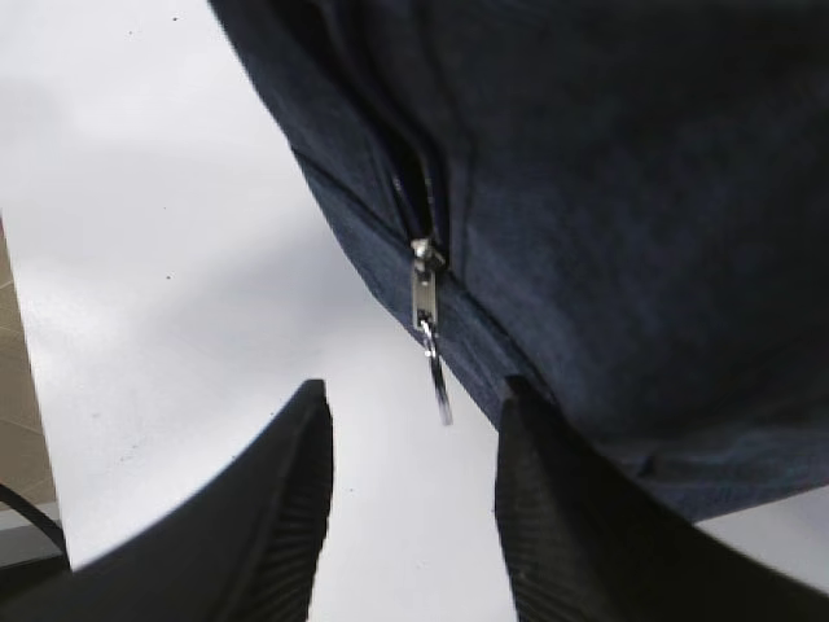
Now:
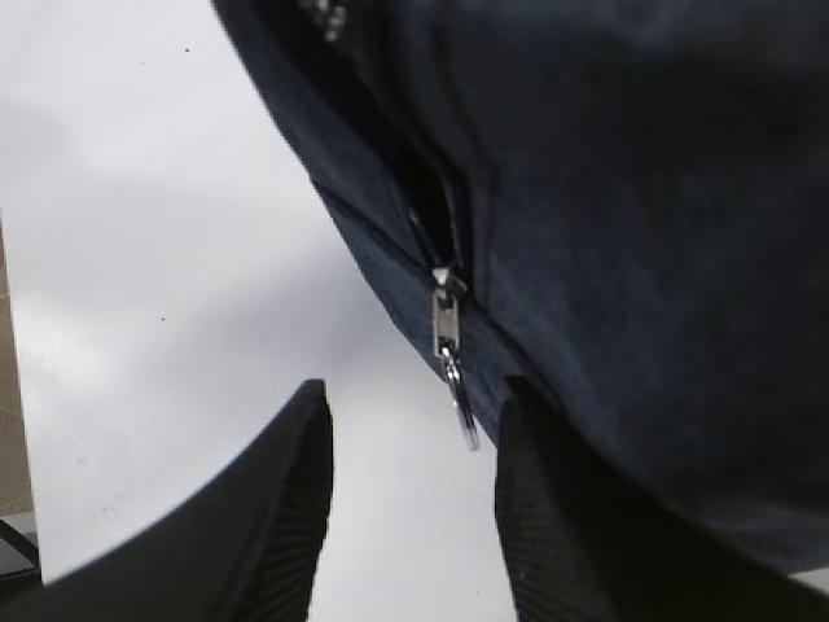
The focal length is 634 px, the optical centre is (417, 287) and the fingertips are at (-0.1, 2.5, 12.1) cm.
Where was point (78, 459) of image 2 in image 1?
[91, 414]
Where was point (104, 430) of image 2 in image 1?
[116, 386]
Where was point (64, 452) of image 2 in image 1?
[77, 408]
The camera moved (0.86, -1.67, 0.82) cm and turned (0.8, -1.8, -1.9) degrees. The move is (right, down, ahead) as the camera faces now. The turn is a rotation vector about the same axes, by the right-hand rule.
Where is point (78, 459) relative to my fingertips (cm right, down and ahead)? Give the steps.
Same point in image 1: (91, 414)
Lens distortion: small
Corrected for the turn = (91, 414) rotated by (-0.8, 1.8, 1.9) degrees = (111, 411)
Disparity in y = 411 − 459 = -48 px
Pixels from centre = 411 − 287 = 124 px
Depth = (focal length × move down − pixels from centre × move ahead) ÷ disparity = (634 × (-1.67) − 124 × 0.82) ÷ (-48) = (-1058.78 − 101.68) ÷ (-48) = -1160.46 ÷ (-48) = 24.2 cm
Right of the camera ≈ -12.8 cm
Down from the camera ≈ 6.5 cm
From the fingertips = (right, down, depth) − fingertips = (-12.8, 6.5, 24.2) − (-0.1, 2.5, 12.1) = (-12.7, 4.0, 12.1) cm
Between the fingers? no
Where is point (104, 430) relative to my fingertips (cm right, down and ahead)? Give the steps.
Same point in image 1: (116, 386)
Lens distortion: small
Corrected for the turn = (116, 386) rotated by (-0.8, 1.8, 1.9) degrees = (136, 384)
Disparity in y = 384 − 430 = -46 px
Pixels from centre = 384 − 287 = 97 px
Depth = (focal length × move down − pixels from centre × move ahead) ÷ disparity = (634 × (-1.67) − 97 × 0.82) ÷ (-46) = (-1058.78 − 79.54) ÷ (-46) = -1138.32 ÷ (-46) = 24.7 cm
Right of the camera = (x − centre x) × depth ÷ focal length = (104 − 417) × 24.7 ÷ 634 = -12.2 cm
Down from the camera = (y − centre y) × depth ÷ focal length = (430 − 287) × 24.7 ÷ 634 = 5.6 cm
From the fingertips = (right, down, depth) − fingertips = (-12.2, 5.6, 24.7) − (-0.1, 2.5, 12.1) = (-12.1, 3.1, 12.6) cm
Between the fingers? no
